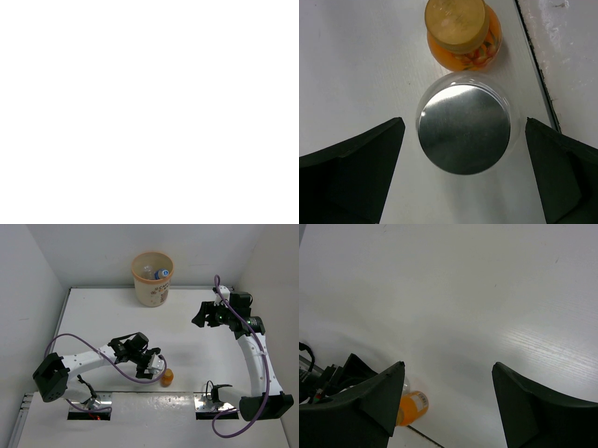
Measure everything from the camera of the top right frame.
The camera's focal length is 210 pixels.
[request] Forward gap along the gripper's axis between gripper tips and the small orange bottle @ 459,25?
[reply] 0.034 m.
